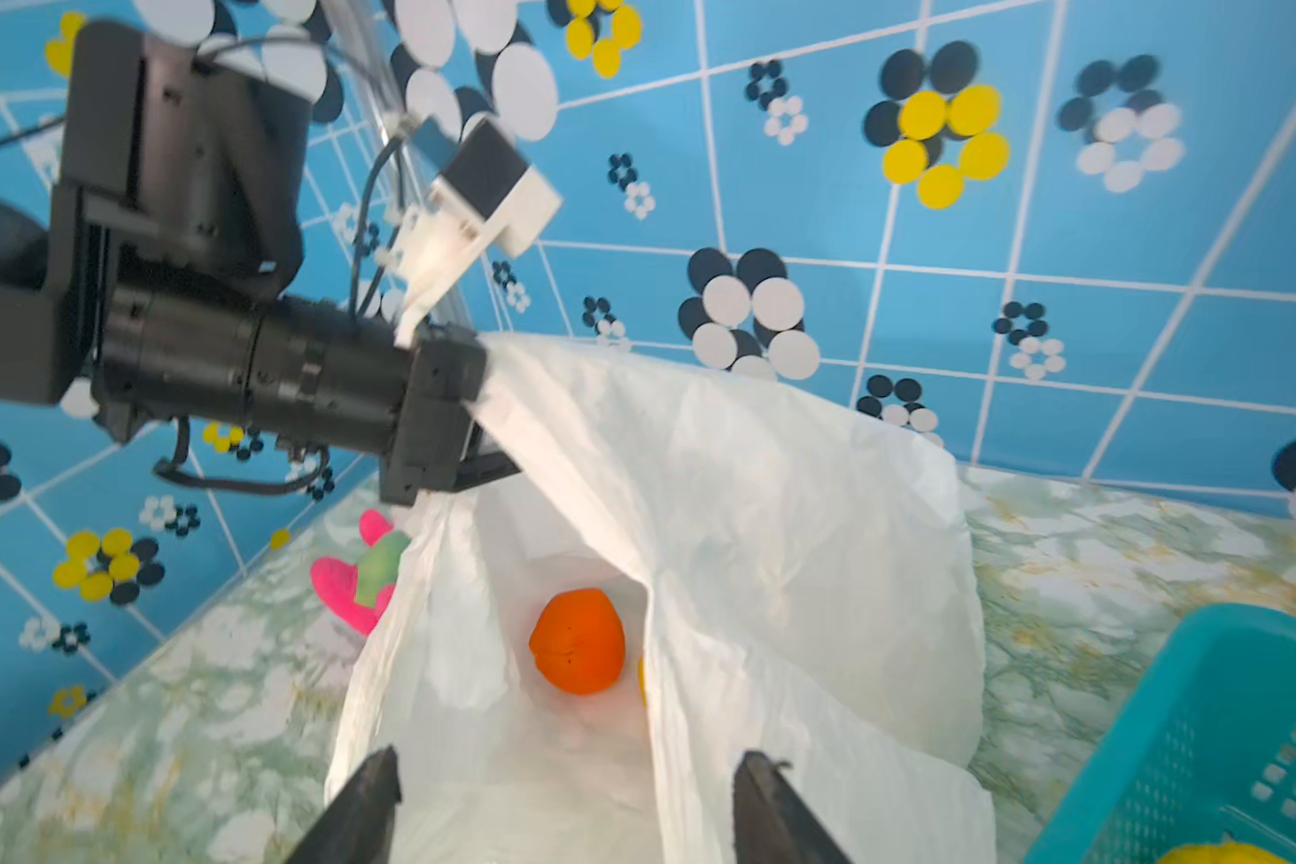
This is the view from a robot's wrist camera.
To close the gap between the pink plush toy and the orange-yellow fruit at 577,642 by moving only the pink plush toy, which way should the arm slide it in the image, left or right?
right
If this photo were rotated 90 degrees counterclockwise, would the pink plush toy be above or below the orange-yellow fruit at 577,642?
below
